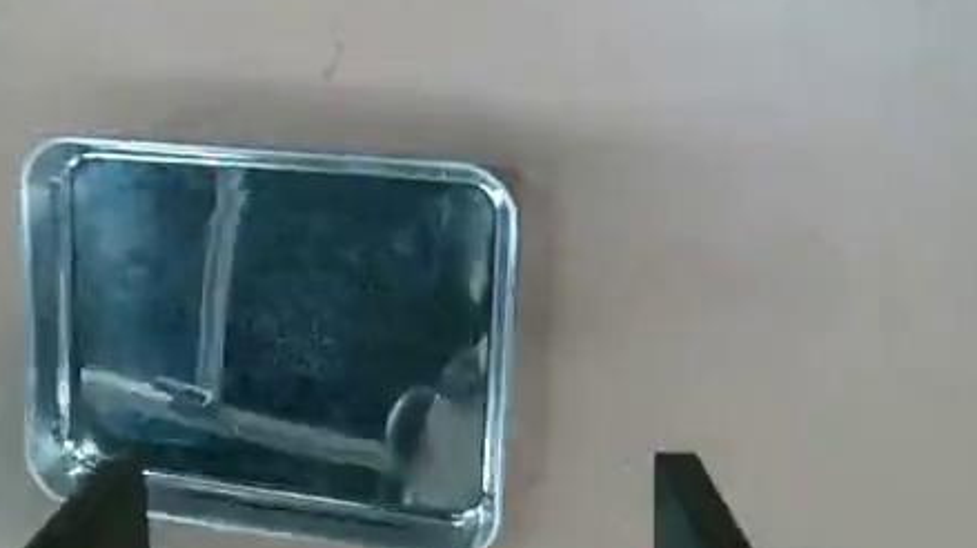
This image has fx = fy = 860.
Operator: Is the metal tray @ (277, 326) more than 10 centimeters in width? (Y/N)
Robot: Y
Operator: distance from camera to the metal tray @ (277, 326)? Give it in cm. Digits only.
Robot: 45.9
